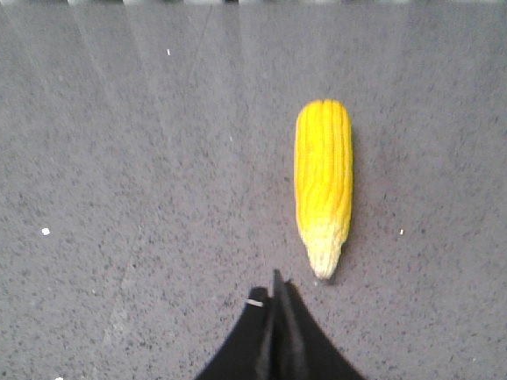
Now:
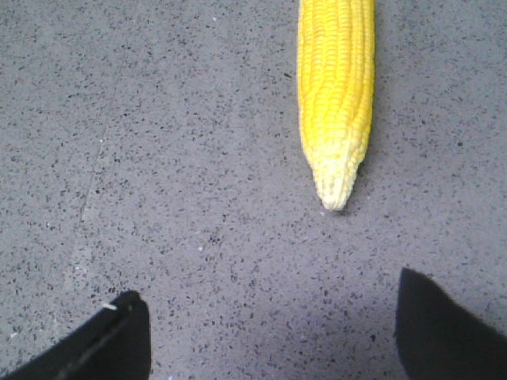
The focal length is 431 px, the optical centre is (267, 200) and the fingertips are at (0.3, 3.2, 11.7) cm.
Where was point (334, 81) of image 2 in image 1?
[322, 182]
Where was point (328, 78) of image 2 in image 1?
[317, 180]
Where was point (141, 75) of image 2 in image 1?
[173, 179]
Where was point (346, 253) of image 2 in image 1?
[335, 315]
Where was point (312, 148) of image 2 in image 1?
[306, 230]
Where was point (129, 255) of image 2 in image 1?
[158, 316]
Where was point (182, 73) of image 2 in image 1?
[205, 177]
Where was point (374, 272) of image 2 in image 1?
[358, 330]
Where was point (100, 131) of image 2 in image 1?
[139, 219]
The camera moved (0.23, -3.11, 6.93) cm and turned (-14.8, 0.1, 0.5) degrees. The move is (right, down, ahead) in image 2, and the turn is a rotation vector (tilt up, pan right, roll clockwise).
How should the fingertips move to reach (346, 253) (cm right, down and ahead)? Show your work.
Same point in image 1: (335, 315)
Lens distortion: small
Corrected for the turn = (335, 315) rotated by (14.8, -0.1, -0.5) degrees = (332, 200)
Parallax in y = 200 - 253 = -53 px
Pixels from centre = 200 - 200 = 0 px
Depth = (focal length · move down - pixels from centre · move ahead) / parallax = (431 · (-3.11) - 0 · 6.93) / (-53) = (-1340.41 - 0) / (-53) = -1340.41 / (-53) = 25.3 cm
Right of the camera = (x - centre x) · depth / focal length = (346 - 267) · 25.3 / 431 = 4.6 cm
Down from the camera = (y - centre y) · depth / focal length = (253 - 200) · 25.3 / 431 = 3.1 cm
From the fingertips = (right, down, depth) - fingertips = (4.6, 3.1, 25.3) - (0.3, 3.2, 11.7) = (4.3, -0.1, 13.6) cm
Between the fingers? no
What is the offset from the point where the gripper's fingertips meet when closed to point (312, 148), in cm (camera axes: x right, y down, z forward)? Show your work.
Same point in image 1: (306, 230)
Lens distortion: small
Corrected for the turn = (306, 230) rotated by (14.8, -0.1, -0.5) degrees = (306, 117)
Parallax in y = 117 - 148 = -31 px
Pixels from centre = 117 - 200 = -83 px
Depth = (focal length · move down - pixels from centre · move ahead) / parallax = (431 · (-3.11) - (-83) · 6.93) / (-31) = (-1340.41 - (-575.19)) / (-31) = -765.22 / (-31) = 24.7 cm
Right of the camera = (x - centre x) · depth / focal length = (312 - 267) · 24.7 / 431 = 2.6 cm
Down from the camera = (y - centre y) · depth / focal length = (148 - 200) · 24.7 / 431 = -3.0 cm
From the fingertips = (right, down, depth) - fingertips = (2.6, -3.0, 24.7) - (0.3, 3.2, 11.7) = (2.3, -6.2, 13.0) cm
Between the fingers? no
